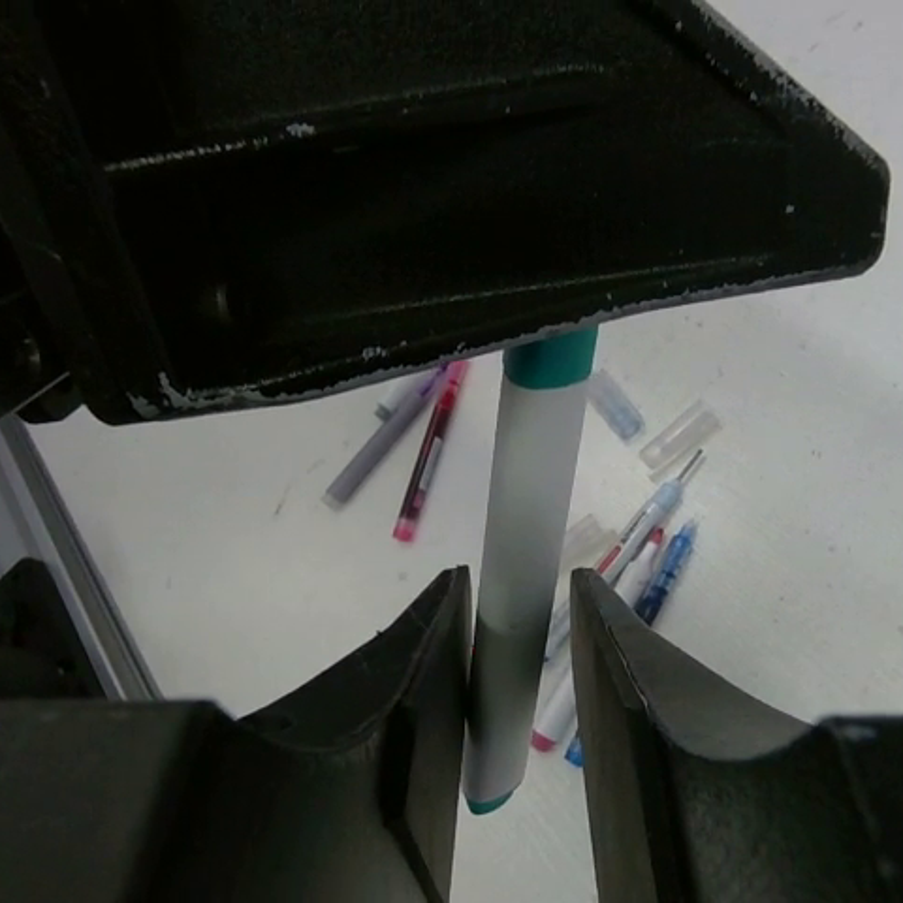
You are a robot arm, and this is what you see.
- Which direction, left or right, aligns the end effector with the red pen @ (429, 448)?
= left
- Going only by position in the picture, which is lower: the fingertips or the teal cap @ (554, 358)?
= the fingertips
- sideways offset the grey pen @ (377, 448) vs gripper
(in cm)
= left by 8.1
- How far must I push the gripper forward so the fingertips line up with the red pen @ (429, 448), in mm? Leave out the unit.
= 179
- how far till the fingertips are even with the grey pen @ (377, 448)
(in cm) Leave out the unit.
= 18.8
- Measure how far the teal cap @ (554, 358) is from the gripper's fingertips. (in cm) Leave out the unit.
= 6.3
